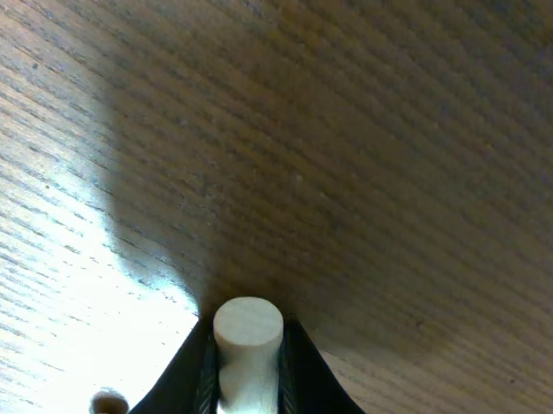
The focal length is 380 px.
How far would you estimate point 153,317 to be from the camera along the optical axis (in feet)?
0.300

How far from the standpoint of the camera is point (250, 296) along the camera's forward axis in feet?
0.299

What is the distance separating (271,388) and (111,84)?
0.073 meters

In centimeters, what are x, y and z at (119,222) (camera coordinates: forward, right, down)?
(8.1, -3.5, 0.3)

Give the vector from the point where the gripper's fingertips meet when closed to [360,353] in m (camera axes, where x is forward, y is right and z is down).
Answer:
(0.008, 0.032, 0.006)

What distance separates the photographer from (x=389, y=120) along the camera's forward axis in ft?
0.252

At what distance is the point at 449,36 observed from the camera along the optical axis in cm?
7.1

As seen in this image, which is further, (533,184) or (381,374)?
(381,374)

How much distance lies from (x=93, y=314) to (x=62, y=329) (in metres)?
0.010

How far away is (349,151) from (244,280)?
0.125ft

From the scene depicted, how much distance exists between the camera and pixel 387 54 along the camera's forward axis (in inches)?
2.82

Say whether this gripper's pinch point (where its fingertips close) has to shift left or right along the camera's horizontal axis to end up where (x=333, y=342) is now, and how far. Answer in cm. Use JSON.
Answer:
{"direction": "right", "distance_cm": 2.4}

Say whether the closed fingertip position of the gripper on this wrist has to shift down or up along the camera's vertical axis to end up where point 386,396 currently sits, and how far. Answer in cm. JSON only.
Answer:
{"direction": "down", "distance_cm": 2.1}

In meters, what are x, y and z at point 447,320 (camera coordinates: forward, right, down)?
(0.100, 0.044, 0.029)

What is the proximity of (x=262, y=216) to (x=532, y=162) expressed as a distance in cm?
5.8

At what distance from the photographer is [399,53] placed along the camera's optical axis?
0.072 meters

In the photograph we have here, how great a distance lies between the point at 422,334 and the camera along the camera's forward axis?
10.1 centimetres

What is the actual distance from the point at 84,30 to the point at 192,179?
0.034m

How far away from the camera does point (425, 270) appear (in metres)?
0.093

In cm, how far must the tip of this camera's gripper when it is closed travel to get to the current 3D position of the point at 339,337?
2.6

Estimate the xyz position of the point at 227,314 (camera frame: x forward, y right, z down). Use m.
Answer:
(0.083, -0.011, 0.024)

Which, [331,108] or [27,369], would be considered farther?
[27,369]

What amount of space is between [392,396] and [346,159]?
0.244 feet

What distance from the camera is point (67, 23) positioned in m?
0.064

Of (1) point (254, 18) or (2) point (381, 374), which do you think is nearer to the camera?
(1) point (254, 18)
